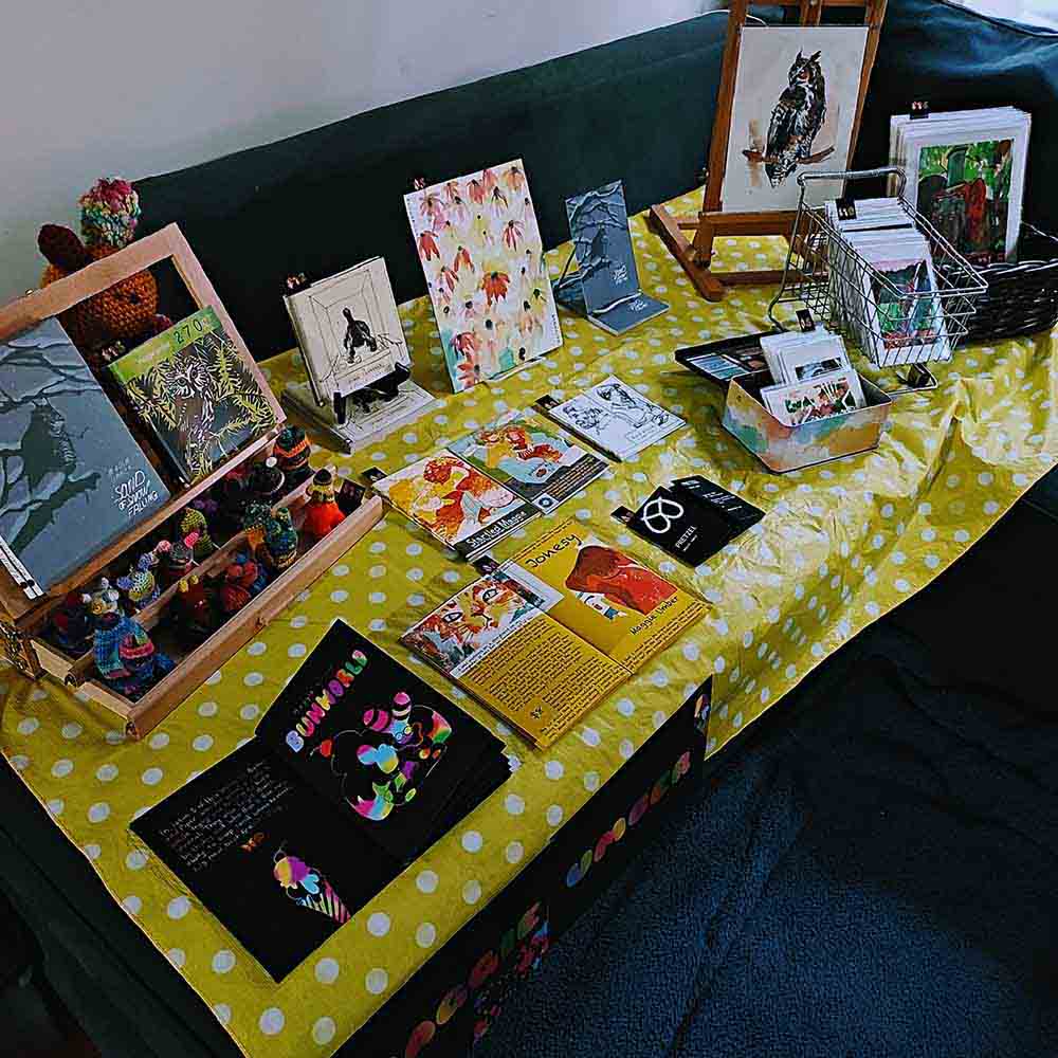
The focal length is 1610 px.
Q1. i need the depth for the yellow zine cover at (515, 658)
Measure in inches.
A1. roughly 57.6 inches

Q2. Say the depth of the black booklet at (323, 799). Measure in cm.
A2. roughly 134.0 centimetres

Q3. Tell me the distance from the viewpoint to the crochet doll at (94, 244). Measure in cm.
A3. roughly 143.1 centimetres

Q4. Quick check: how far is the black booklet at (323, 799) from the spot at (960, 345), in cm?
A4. roughly 98.8 centimetres

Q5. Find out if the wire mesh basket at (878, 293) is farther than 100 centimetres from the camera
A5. yes

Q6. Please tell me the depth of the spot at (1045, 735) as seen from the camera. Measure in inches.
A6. roughly 72.8 inches

